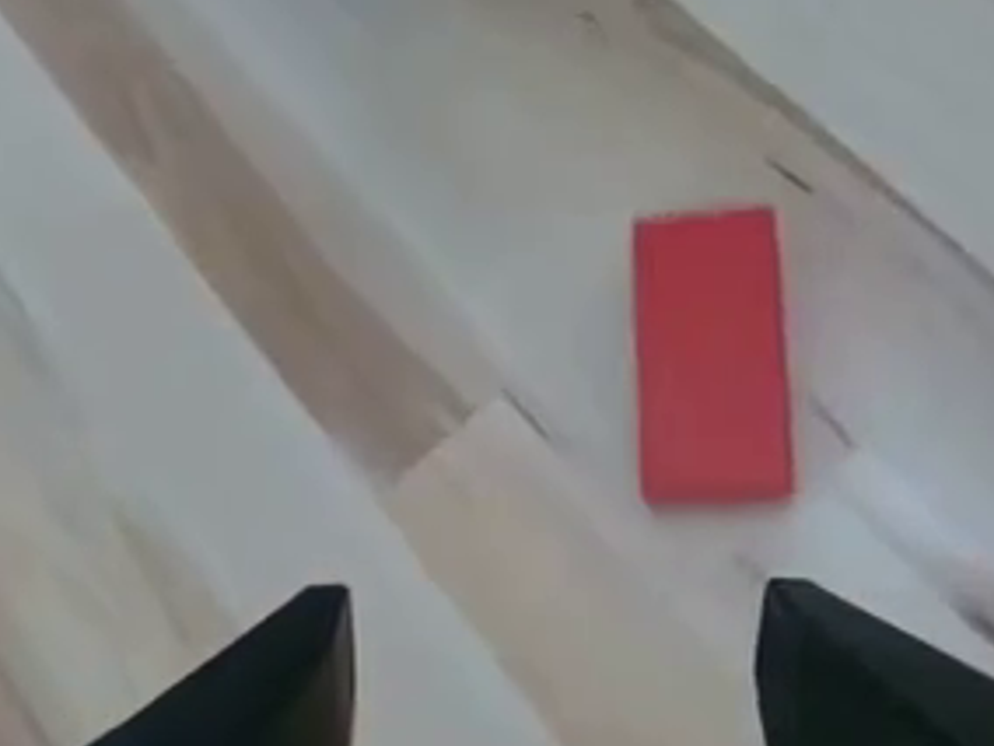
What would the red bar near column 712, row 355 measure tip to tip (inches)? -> 2.5 inches
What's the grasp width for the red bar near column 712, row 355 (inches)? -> 1.2 inches
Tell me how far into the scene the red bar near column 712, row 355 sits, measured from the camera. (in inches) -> 9.1 inches
